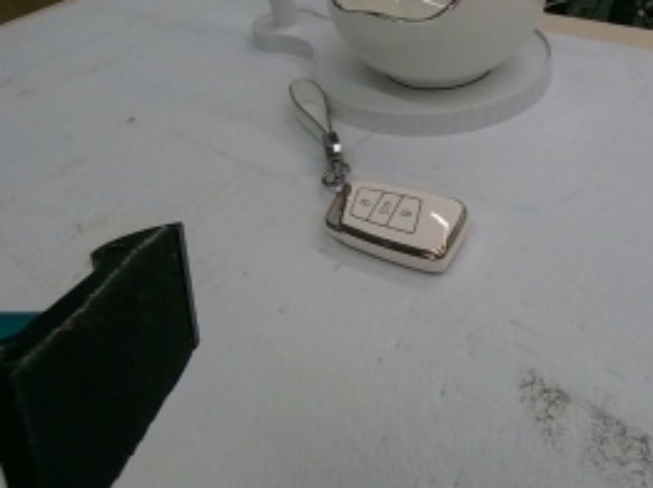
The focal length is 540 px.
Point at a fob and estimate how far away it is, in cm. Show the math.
Location: (405, 225)
Opposite edges: (329, 207), (462, 240)
Size in pixels = √((462 - 329)² + (240 - 207)²) = 137 px
Physical size ≈ 6.6 cm
Distance = focal length · physical size / size in pixels = 540 · 6.6 / 137 = 26.0 cm
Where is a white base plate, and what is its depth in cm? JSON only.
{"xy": [375, 103], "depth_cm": 33.5}
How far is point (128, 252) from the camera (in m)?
0.08
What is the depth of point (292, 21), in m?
0.44
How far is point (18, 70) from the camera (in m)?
0.47
